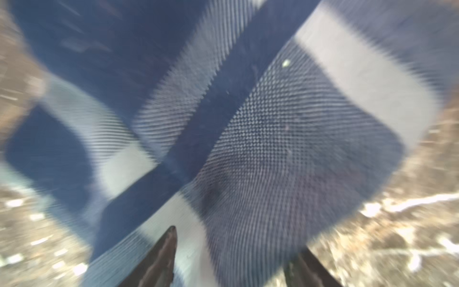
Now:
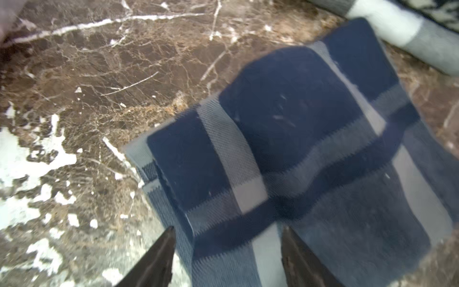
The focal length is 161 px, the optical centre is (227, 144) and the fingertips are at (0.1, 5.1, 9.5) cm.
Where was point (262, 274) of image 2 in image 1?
[183, 264]
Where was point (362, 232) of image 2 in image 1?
[286, 166]
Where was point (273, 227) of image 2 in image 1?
[177, 200]
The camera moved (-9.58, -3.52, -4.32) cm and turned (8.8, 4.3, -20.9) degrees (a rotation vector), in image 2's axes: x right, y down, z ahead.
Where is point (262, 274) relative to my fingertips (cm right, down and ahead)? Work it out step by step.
Same point in image 1: (183, 264)
Lens distortion: small
Without the rotation = (183, 264) rotated by (-8.8, -4.3, 20.9) degrees = (111, 281)
Shift in x = 111 − 262 = -151 px
Pixels from centre = 111 − 227 = -116 px
Depth = (focal length × move right − pixels from centre × move ahead) ÷ shift = (161 × (-9.58) − (-116) × (-4.32)) ÷ (-151) = (-1542.38 − 501.12) ÷ (-151) = -2043.5 ÷ (-151) = 13.5 cm
Right of the camera ≈ 3.0 cm
Down from the camera ≈ 10.2 cm
Offset = (right, down, depth) − fingertips = (3.0, 10.2, 13.5) − (0.1, 5.1, 9.5) = (2.9, 5.1, 4.0) cm
Between the fingers? no
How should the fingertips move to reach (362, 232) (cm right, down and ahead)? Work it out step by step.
Same point in image 1: (286, 166)
Lens distortion: small
Without the rotation = (286, 166) rotated by (-8.8, -4.3, 20.9) degrees = (259, 209)
Shift in x = 259 − 362 = -103 px
Pixels from centre = 259 − 227 = 32 px
Depth = (focal length × move right − pixels from centre × move ahead) ÷ shift = (161 × (-9.58) − 32 × (-4.32)) ÷ (-103) = (-1542.38 − (-138.24)) ÷ (-103) = -1404.14 ÷ (-103) = 13.6 cm
Right of the camera ≈ 11.5 cm
Down from the camera ≈ 7.0 cm
Offset = (right, down, depth) − fingertips = (11.5, 7.0, 13.6) − (0.1, 5.1, 9.5) = (11.4, 1.9, 4.1) cm
Between the fingers? no
